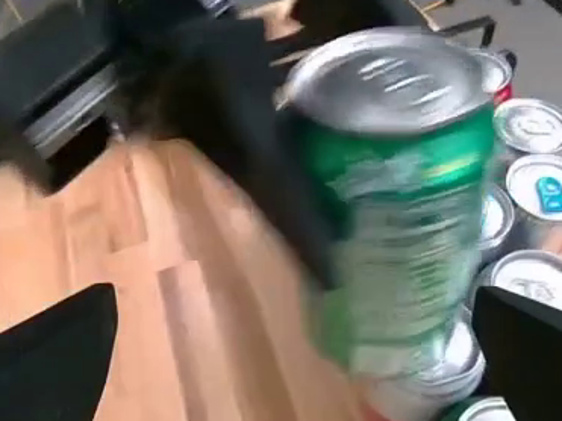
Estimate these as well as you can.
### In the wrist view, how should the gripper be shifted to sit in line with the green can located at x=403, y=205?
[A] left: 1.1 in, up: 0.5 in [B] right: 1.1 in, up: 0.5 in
B

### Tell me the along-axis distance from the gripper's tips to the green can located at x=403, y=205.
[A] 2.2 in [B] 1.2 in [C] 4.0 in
B

